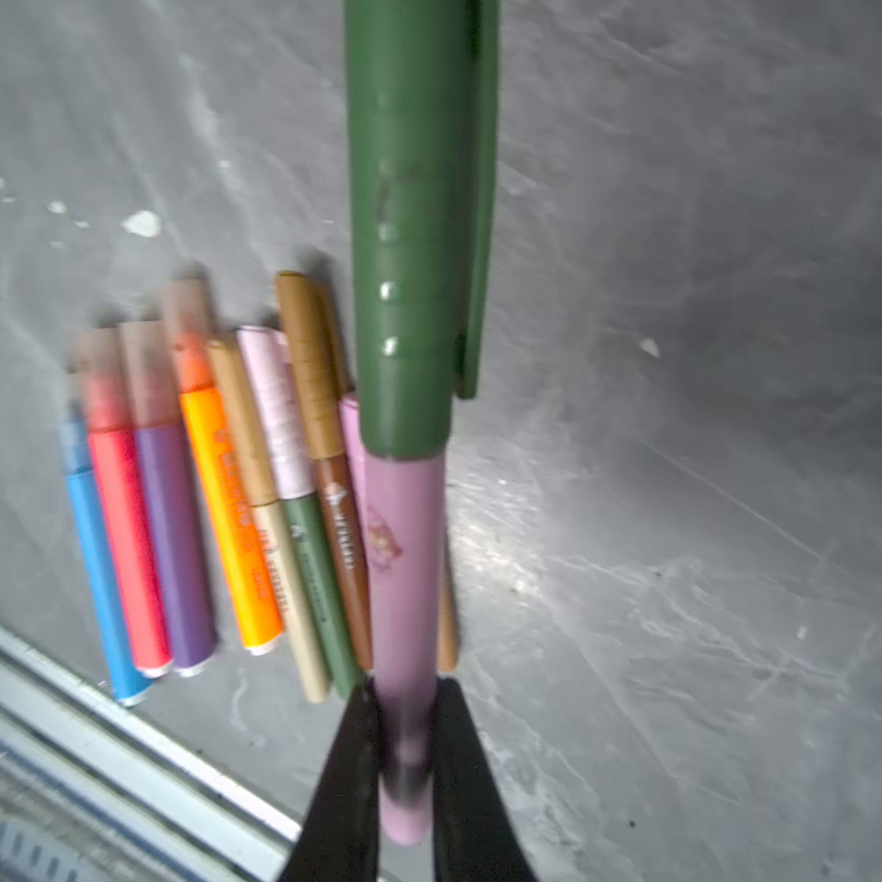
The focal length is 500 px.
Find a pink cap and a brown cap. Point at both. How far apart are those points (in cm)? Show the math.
Pink cap: pixel (272, 389), depth ≈ 16.9 cm
Brown cap: pixel (247, 435), depth ≈ 17.1 cm
Difference in the image plane ≈ 1.7 cm
Depth difference = 17.1 - 16.9 = 0.2 cm
Total distance = √(difference in the image plane² + depth difference²) = √(1.7² + 0.2²) = 1.7 cm
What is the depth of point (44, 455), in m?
0.210
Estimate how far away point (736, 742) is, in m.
0.172
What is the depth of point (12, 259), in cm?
19.3
